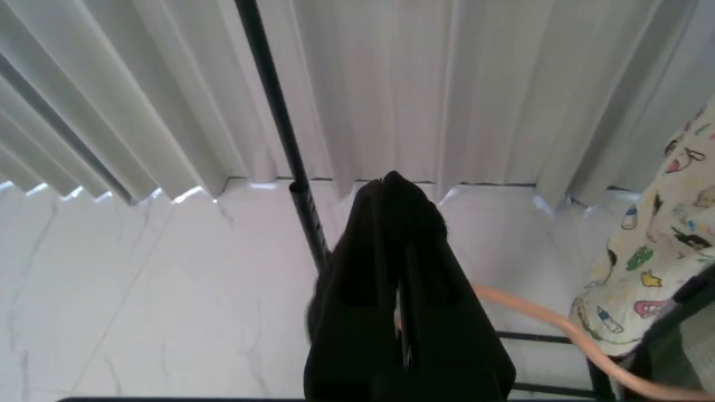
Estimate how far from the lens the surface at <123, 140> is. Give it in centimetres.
129.8 centimetres.

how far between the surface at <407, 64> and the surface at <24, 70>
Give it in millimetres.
1190 millimetres.

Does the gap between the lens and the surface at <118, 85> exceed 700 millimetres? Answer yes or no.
Yes.

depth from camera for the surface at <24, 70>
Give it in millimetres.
1116 millimetres.

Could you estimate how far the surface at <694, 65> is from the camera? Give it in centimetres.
97.0 centimetres.

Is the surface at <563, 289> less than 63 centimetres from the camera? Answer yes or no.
No.

